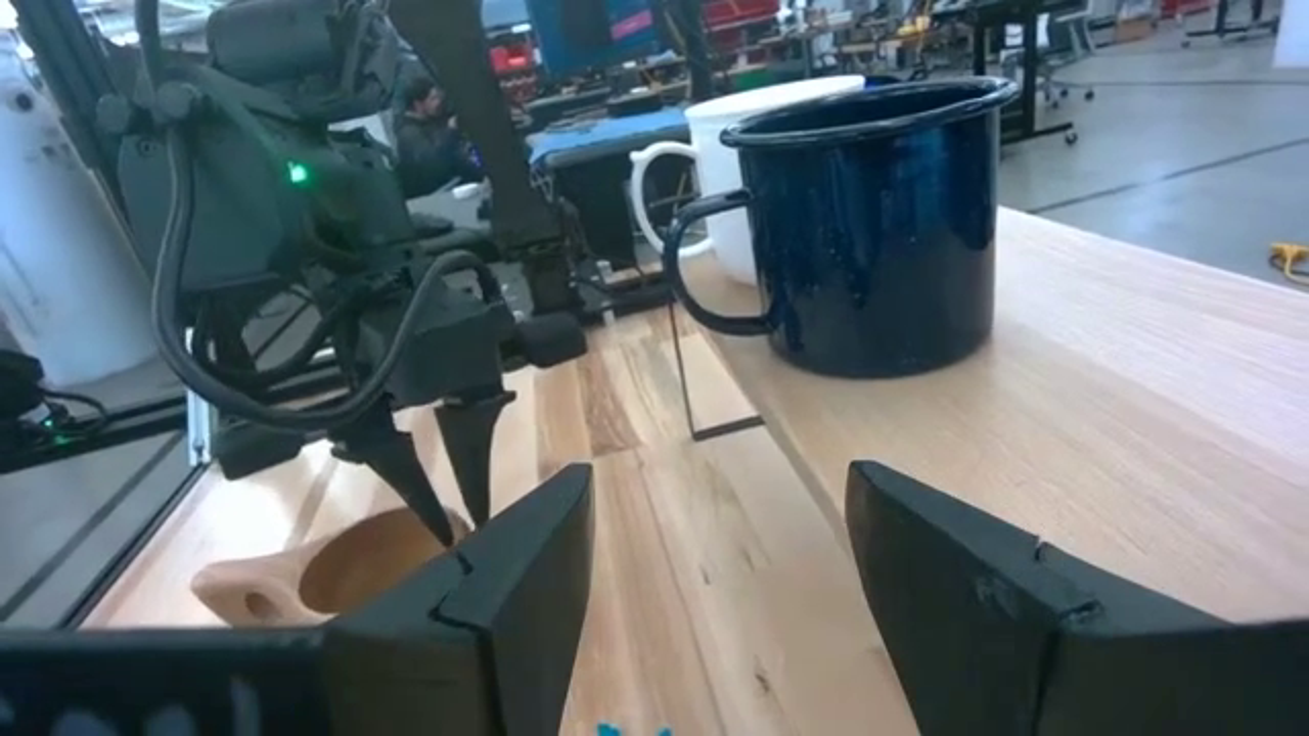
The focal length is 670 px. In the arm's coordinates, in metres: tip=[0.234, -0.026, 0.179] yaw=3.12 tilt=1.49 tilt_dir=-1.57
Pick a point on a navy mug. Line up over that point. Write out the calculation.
Navy mug: at (880, 215)
Going straight down, the gripper lands at: (750, 707)
Gap right in the picture ≈ 0.061 m
Gap up in the picture ≈ 0.122 m
Picture right, in the arm's axes = (cos(yaw), sin(yaw)) = (cos(3.12), sin(3.12)) = (-1.000, 0.022)
Picture up, in the arm's axes = (-sin(yaw), cos(yaw)) = (-0.022, -1.000)
Move = gap right × picture right + gap up × picture up = 0.061 × (-1.000, 0.022) + 0.122 × (-0.022, -1.000) = (-0.064, -0.121) m
New position = tip + move = (0.234, -0.026) + (-0.064, -0.121) = (0.170, -0.147) m
Distance to move = √((-0.064)² + (-0.121)²) = 0.137 m
Lined up to begin with (within 0.02 m)? 0.137 ≥ 0.02, so no
